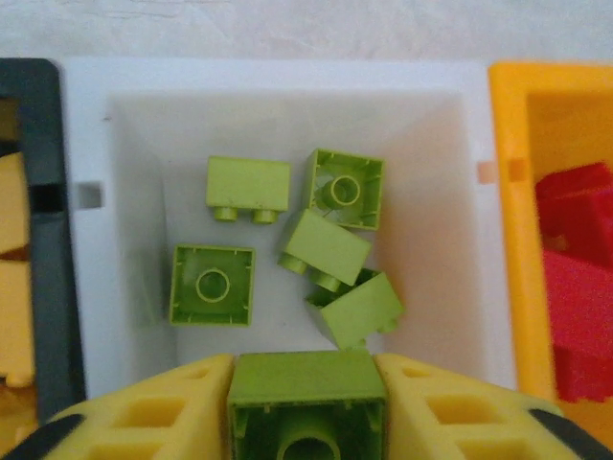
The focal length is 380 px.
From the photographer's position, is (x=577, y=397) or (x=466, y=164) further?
(x=577, y=397)

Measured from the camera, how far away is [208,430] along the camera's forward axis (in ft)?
0.218

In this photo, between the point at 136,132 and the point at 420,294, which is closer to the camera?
the point at 136,132

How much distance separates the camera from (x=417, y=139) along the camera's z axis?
0.130 metres

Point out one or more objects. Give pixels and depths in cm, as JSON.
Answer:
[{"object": "white bin", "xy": [278, 77], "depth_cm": 10.1}, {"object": "lime green brick", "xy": [306, 383], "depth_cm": 7.5}, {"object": "black bin", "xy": [38, 144], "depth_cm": 8.9}]

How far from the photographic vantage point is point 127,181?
10.8 centimetres

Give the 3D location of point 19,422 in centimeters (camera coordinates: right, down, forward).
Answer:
(-9.6, 6.5, 12.7)

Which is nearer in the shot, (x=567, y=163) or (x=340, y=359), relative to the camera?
(x=340, y=359)

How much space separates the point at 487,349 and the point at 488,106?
7.3cm

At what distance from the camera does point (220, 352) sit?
0.561 feet

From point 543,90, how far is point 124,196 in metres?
0.128

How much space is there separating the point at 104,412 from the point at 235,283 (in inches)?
3.49

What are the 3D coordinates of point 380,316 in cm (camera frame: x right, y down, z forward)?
(3.2, 3.4, 15.2)

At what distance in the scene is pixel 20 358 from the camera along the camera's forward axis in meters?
0.126

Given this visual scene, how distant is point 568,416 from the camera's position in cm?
19.5

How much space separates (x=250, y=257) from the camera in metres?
0.152

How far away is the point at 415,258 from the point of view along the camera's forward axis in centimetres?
14.0

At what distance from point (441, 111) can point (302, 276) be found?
0.096 m
